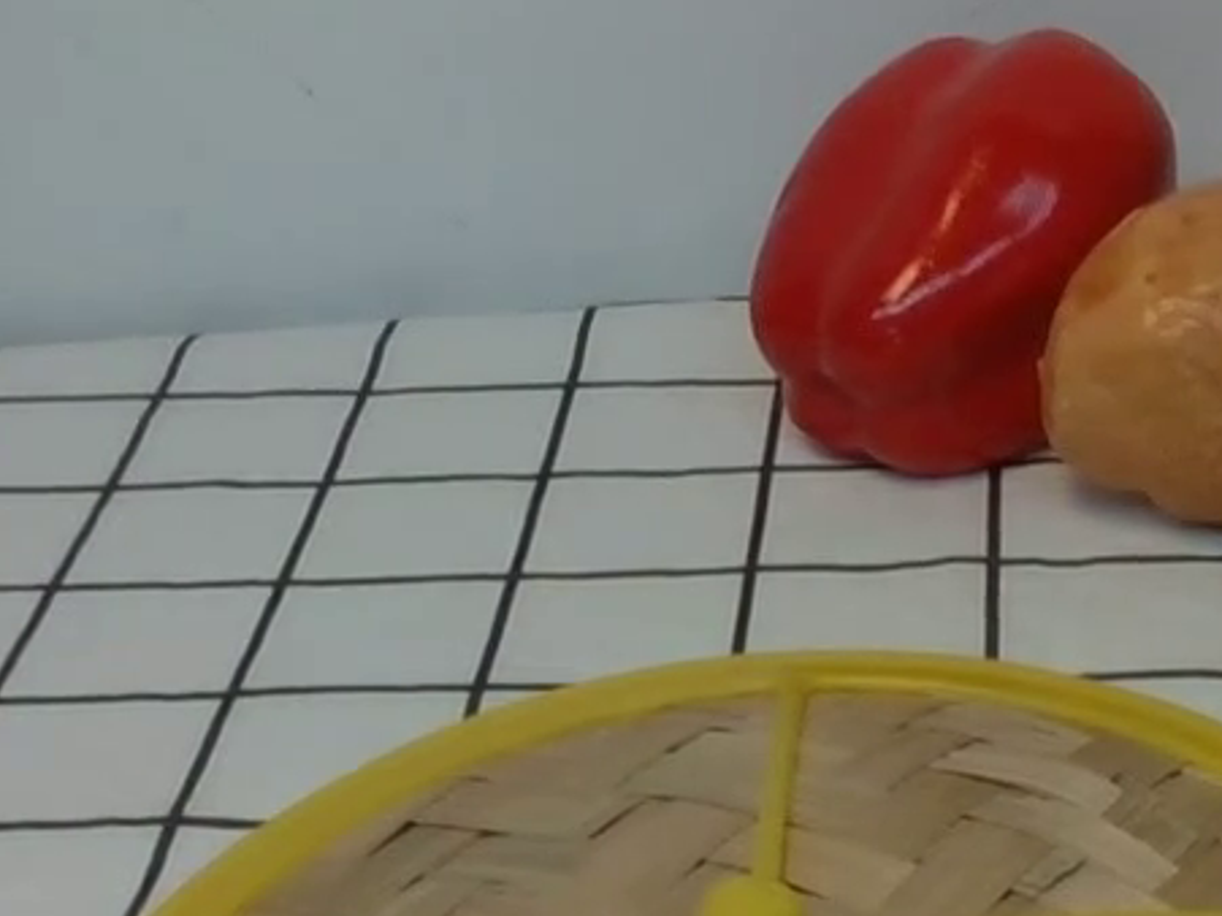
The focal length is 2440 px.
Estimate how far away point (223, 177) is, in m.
0.55
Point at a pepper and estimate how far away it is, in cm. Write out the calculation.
Position in the image: (982, 155)
Edges: (842, 457), (1054, 29)
Size in pixels = √((1054 - 842)² + (457 - 29)²) = 478 px
Actual size ≈ 9.1 cm
Depth = focal length · actual size / size in pixels = 2440 · 9.1 / 478 = 46.5 cm
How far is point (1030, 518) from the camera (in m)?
0.47
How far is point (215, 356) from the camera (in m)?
0.56
